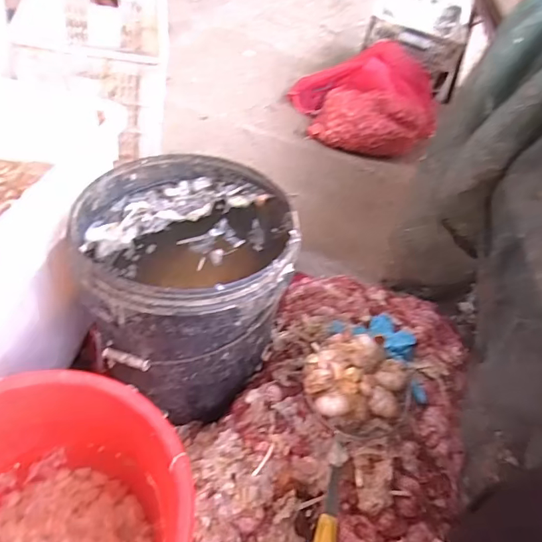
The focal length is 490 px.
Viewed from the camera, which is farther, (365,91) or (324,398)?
(365,91)

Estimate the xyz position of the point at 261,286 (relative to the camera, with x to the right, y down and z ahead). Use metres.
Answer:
(-0.014, 0.022, 0.692)

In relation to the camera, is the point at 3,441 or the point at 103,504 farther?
the point at 103,504

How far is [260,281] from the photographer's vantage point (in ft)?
2.259

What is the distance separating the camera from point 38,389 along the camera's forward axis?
2.033 feet

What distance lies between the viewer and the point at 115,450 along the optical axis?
2.389 ft

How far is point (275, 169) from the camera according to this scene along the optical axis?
1449 mm

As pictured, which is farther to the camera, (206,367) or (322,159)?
(322,159)

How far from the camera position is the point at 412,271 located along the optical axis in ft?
3.147

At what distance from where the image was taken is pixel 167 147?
141.9cm

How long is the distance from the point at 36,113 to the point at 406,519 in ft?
3.791

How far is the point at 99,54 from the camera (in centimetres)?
111.3

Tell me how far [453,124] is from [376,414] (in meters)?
0.478

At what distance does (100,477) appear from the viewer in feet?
2.536

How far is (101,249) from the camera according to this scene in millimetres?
775

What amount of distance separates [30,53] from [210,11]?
1445 millimetres

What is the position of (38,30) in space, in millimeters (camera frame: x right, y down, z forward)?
(-677, -698, 1411)

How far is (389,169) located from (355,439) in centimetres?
102.1

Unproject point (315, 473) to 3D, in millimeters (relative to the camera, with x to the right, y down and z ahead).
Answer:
(63, 289, 695)

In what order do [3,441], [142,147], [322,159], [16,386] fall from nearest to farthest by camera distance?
[16,386] < [3,441] < [142,147] < [322,159]

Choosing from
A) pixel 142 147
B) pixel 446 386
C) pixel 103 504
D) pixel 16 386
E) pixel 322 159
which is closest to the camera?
pixel 16 386

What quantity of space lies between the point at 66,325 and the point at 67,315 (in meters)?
0.024

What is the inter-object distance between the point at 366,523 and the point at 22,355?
0.581 meters
